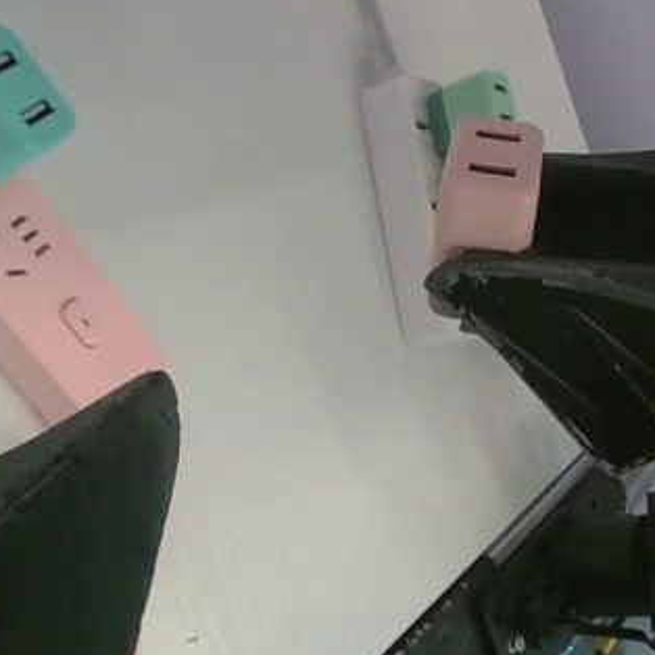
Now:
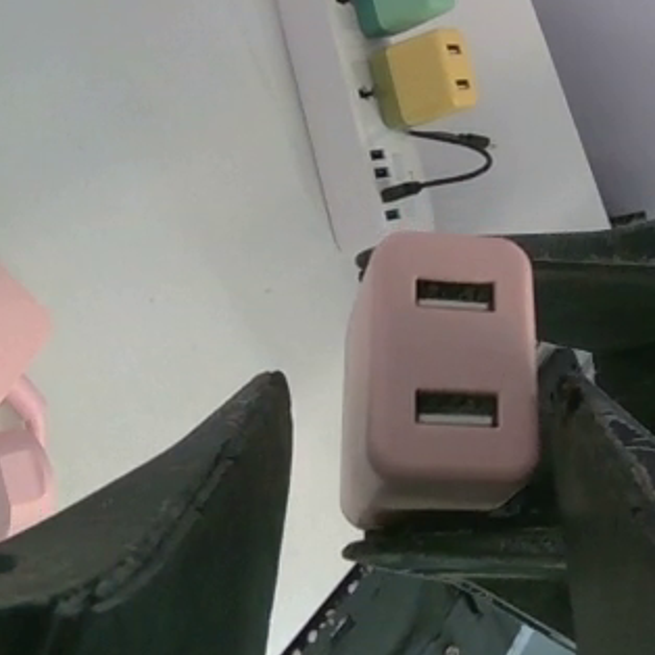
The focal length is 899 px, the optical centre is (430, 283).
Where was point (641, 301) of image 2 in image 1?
moved
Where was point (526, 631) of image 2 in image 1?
out of view
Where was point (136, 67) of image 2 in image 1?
[248, 168]
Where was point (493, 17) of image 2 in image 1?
hidden
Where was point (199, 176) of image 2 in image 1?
[291, 264]
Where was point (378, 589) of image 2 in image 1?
out of view
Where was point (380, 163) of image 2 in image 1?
hidden
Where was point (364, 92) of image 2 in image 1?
[436, 205]
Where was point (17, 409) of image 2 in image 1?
hidden
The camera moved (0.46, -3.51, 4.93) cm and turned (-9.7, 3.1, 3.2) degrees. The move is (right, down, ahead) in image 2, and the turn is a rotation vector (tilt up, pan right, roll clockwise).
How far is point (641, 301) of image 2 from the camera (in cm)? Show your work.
Same point in image 1: it moved, so can't triangulate
Estimated depth ≈ 17.2 cm
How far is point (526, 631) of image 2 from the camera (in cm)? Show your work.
Same point in image 1: out of view, so can't triangulate
Estimated depth ≈ 54.7 cm
